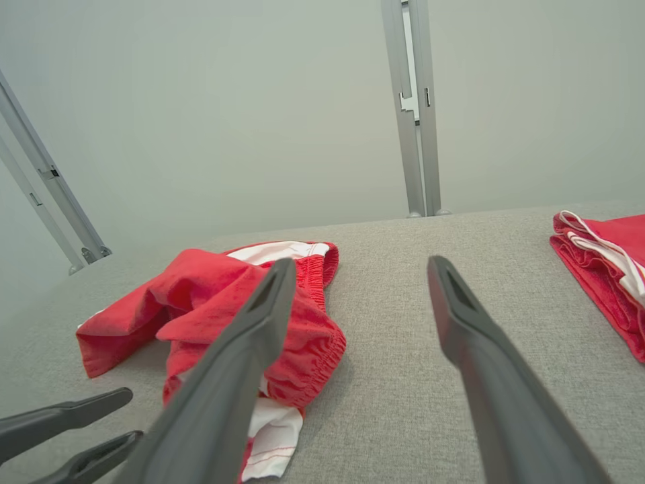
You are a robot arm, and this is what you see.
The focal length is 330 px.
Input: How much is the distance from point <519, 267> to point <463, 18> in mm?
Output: 495 mm
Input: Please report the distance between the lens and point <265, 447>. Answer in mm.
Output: 217 mm
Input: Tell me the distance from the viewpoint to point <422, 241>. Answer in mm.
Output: 390 mm
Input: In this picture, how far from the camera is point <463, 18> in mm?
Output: 559 mm
